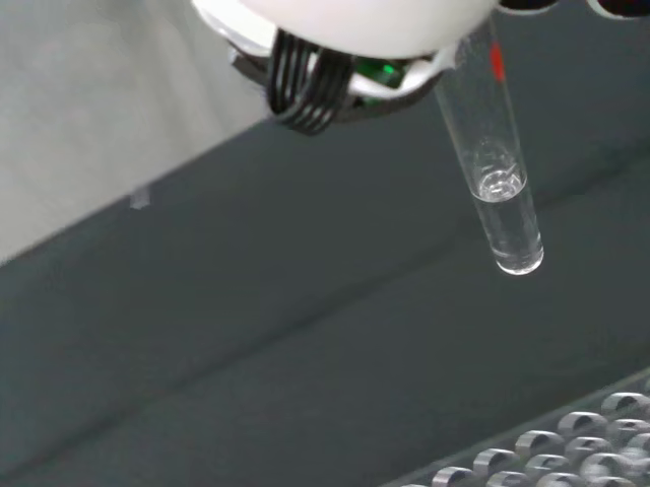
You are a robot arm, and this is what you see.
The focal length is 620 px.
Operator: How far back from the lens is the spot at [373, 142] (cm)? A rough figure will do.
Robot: Approximately 66 cm.
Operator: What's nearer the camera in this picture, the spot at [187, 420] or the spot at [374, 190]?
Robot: I'd say the spot at [187, 420].
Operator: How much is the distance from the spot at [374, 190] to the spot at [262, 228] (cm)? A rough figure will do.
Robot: Somewhere around 12 cm.
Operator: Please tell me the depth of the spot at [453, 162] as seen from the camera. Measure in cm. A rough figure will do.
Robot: 59 cm.
